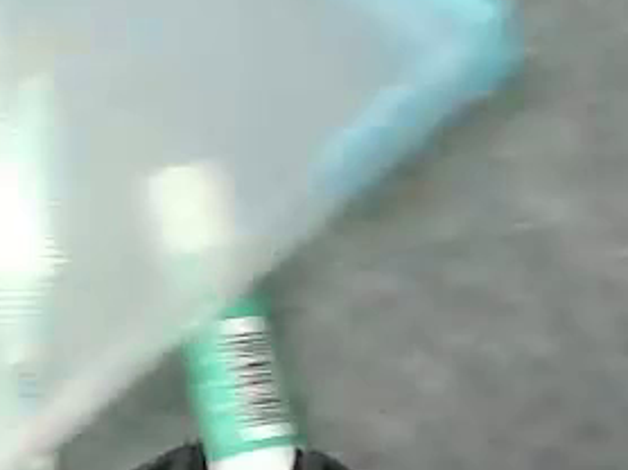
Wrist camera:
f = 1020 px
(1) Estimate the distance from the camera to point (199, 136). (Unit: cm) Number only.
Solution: 26.8
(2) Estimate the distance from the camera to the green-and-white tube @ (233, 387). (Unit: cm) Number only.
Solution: 24.1
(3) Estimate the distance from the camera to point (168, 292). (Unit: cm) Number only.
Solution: 24.8
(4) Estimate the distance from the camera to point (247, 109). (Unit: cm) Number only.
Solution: 27.4
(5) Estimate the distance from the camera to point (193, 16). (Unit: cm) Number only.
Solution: 28.4
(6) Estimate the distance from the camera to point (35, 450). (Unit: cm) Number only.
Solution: 22.7
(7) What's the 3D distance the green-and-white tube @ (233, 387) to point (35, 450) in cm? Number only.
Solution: 4.8
